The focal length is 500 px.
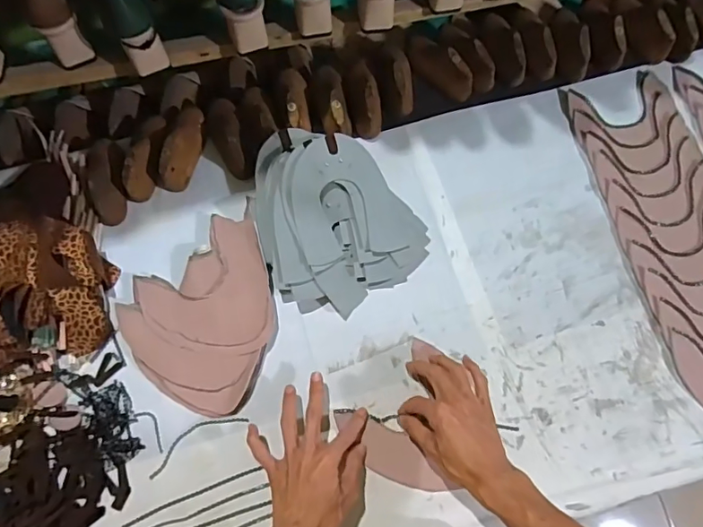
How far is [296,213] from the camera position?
0.658m

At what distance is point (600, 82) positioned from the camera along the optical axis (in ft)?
2.575

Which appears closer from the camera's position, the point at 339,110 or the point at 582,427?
the point at 582,427

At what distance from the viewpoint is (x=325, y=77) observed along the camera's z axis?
2.467ft

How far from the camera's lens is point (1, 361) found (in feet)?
2.039

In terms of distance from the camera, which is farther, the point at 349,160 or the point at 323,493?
the point at 349,160

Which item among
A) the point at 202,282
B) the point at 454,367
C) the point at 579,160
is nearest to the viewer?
the point at 454,367

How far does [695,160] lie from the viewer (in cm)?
73.3

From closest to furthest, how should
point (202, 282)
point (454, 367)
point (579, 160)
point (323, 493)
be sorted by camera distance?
point (323, 493) → point (454, 367) → point (202, 282) → point (579, 160)

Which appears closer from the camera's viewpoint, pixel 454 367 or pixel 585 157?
pixel 454 367

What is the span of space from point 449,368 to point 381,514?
192mm

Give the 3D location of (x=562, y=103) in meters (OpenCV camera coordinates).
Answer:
(0.330, -0.250, 0.777)

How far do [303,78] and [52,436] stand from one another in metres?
0.612

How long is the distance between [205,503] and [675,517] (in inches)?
49.91

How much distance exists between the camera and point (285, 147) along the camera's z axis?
0.672m

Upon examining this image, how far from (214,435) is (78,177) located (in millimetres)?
413

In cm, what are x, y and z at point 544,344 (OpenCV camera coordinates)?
(25.6, 10.7, 65.9)

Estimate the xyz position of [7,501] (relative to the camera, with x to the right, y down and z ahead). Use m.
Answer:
(-0.404, 0.280, 0.585)

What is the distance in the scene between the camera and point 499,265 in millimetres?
694

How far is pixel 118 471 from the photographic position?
0.609 meters

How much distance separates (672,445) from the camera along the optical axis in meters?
0.616

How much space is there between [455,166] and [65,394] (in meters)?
0.618

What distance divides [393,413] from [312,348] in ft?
0.437
